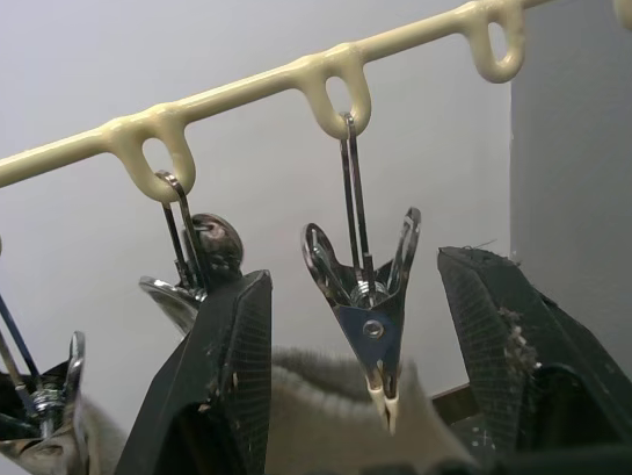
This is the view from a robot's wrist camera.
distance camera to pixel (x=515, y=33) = 5.4in
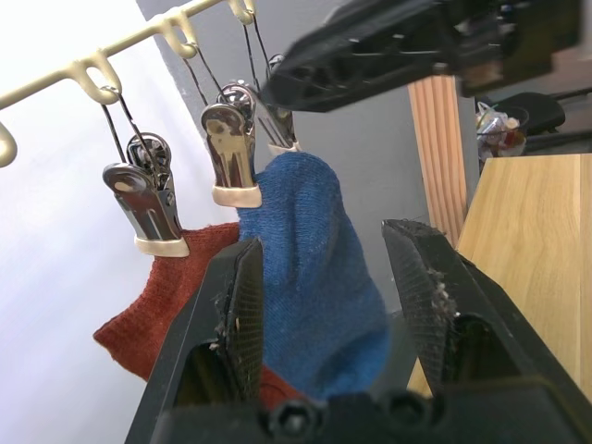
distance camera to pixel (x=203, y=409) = 2.3in
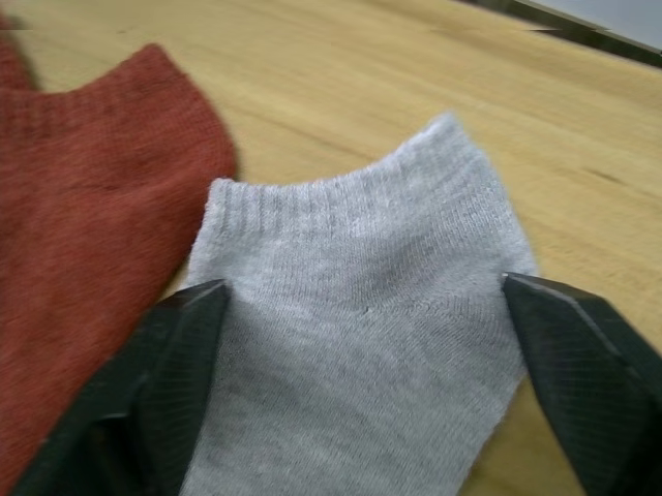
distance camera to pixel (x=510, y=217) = 4.1in
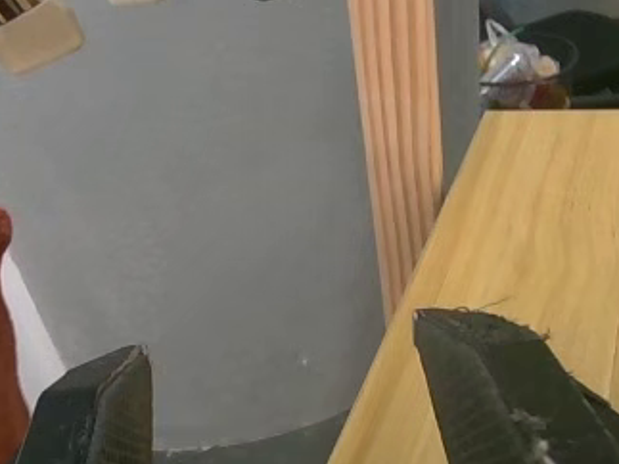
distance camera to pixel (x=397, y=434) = 12.1in
